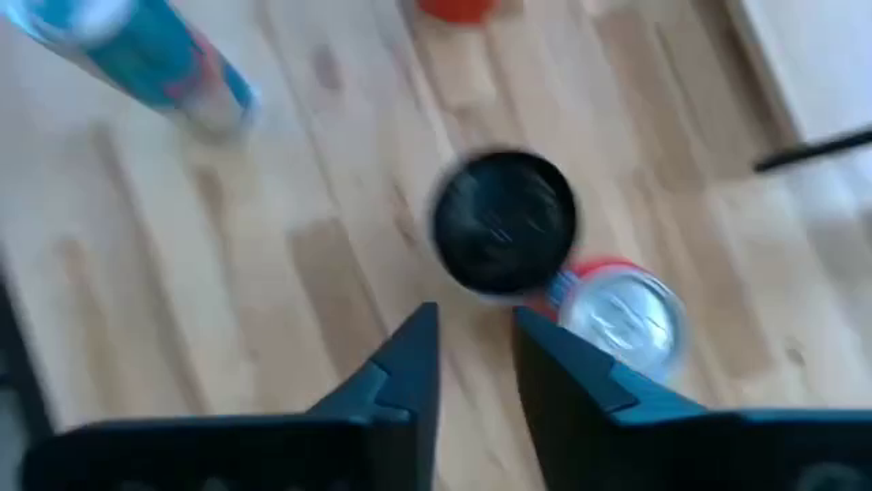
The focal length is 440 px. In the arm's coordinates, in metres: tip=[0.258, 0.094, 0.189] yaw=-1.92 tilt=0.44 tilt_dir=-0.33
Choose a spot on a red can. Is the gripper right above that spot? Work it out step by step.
Red can: at (620, 317)
Spot straight below the gripper: (461, 298)
Error right in the image ≈ 0.065 m
Error up in the image ≈ -0.004 m
Image right, in the arm's axes = (cos(yaw), sin(yaw)) = (cos(-1.92), sin(-1.92)) = (-0.342, -0.940)
Image up, in the arm's axes = (-sin(yaw), cos(yaw)) = (0.940, -0.342)
Move = error right × image right + error up × image up = 0.065 × (-0.342, -0.940) + (-0.004) × (0.940, -0.342) = (-0.026, -0.060) m
Target = tip + move = (0.258, 0.094) + (-0.026, -0.060) = (0.232, 0.034) m
Distance to move = √((-0.026)² + (-0.060)²) = 0.065 m
Lined up (within 0.02 m)? 0.065 ≥ 0.02, so no
